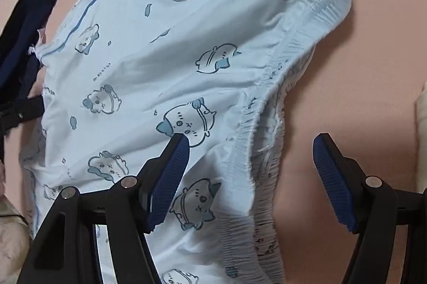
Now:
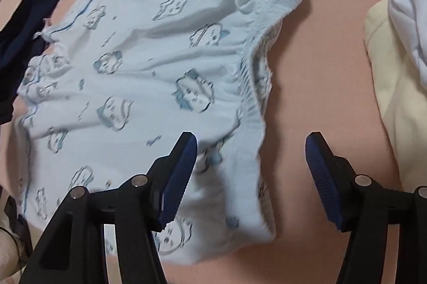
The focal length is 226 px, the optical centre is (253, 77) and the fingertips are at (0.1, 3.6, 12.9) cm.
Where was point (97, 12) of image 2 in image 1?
[91, 31]
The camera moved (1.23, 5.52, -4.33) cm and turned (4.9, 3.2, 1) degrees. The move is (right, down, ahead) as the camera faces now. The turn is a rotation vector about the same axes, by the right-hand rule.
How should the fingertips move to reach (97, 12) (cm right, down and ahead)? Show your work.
Match in image 1: (91, 31)
Lens distortion: too large to triangulate
Estimated depth ≈ 23.9 cm
Right of the camera ≈ -20.6 cm
Down from the camera ≈ -8.6 cm
Offset = (right, down, depth) - fingertips = (-20.6, -8.6, 23.9) - (0.1, 3.6, 12.9) = (-20.7, -12.2, 11.0) cm
Between the fingers? no
